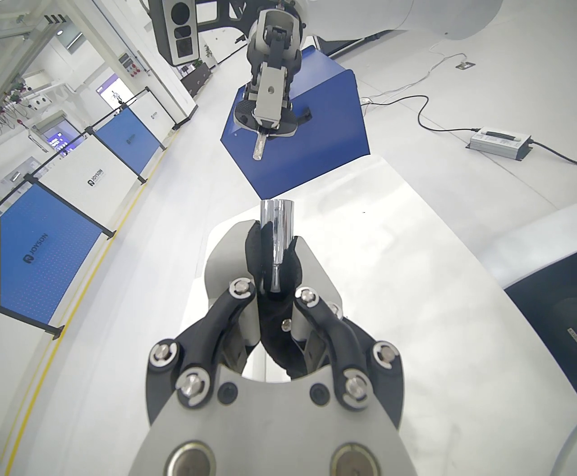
distance from the chrome cylinder seen at [277, 234] to point [400, 101] is roughly two hundred thirty-eight centimetres
distance from point [146, 135] to the blue box seen at [315, 111] is roughly five hundred thirty-three centimetres
distance from point [132, 213] to point [460, 318] is roughly four hundred one centimetres
distance from point [408, 63] to point [408, 70] is roughly twenty centimetres
Measured from the camera, the chrome cylinder seen at [277, 234] is twelve centimetres away.
Along the depth axis, point [146, 135] lies beyond the blue box seen at [315, 111] by three hundred ninety-nine centimetres.
Point [73, 115] lies at roughly four hundred thirty-four centimetres from the camera.
From the camera's viewpoint, the farther of point [460, 318] and point [408, 70] is point [408, 70].
